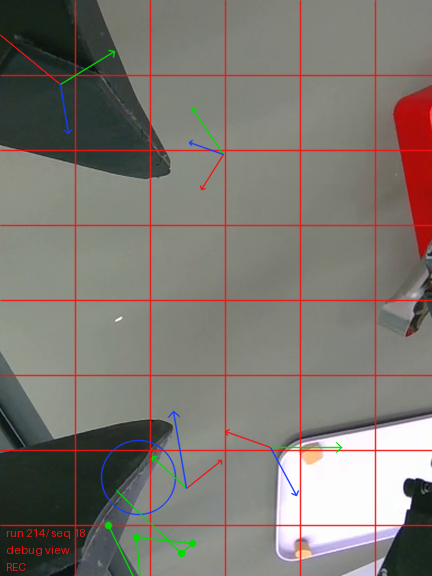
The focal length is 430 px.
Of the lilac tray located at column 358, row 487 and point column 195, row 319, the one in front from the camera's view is point column 195, row 319.
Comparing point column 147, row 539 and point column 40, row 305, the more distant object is point column 147, row 539.
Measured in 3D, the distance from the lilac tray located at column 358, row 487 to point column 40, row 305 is 49.3 centimetres.
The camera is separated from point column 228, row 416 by 50.4 centimetres.
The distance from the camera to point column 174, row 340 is 45.2 centimetres.
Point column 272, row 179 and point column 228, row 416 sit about 27.3 centimetres from each other.
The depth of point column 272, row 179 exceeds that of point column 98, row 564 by 33.0 centimetres.
